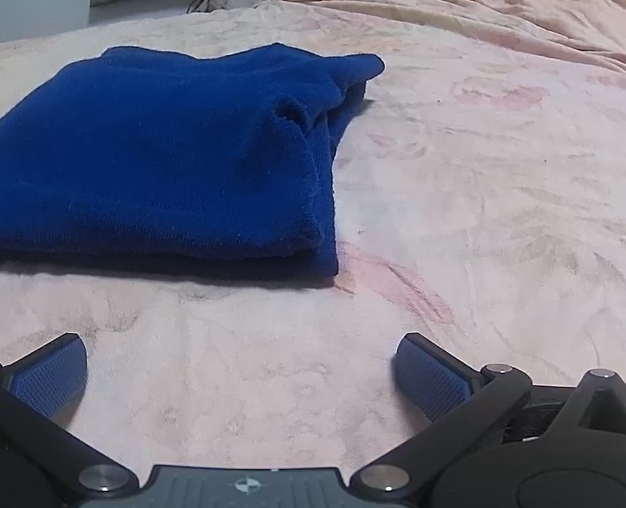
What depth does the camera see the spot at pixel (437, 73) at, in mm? 378 mm
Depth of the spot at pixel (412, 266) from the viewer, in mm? 184 mm
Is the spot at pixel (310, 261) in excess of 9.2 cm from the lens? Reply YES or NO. YES
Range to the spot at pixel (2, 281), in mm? 175 mm
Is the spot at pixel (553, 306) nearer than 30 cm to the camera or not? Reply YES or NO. YES
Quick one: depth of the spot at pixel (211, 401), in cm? 13.7 cm
